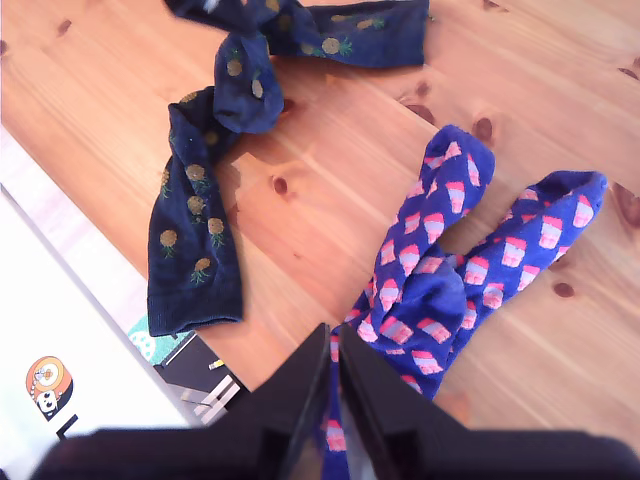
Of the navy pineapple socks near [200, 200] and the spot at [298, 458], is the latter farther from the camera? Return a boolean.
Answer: false
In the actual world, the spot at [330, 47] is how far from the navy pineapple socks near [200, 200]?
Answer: Roughly 18.3 cm in a straight line.
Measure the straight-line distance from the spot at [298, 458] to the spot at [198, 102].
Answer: ~38.3 cm
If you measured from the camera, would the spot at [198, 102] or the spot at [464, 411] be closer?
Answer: That would be the spot at [464, 411].
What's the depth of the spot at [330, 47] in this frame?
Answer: I'd estimate 41.7 cm.
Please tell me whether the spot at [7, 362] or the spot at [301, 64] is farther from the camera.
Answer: The spot at [301, 64], it's more distant.
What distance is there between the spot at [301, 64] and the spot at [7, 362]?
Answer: Close to 37.0 cm.
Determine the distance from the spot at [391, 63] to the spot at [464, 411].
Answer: It's about 30.3 cm.
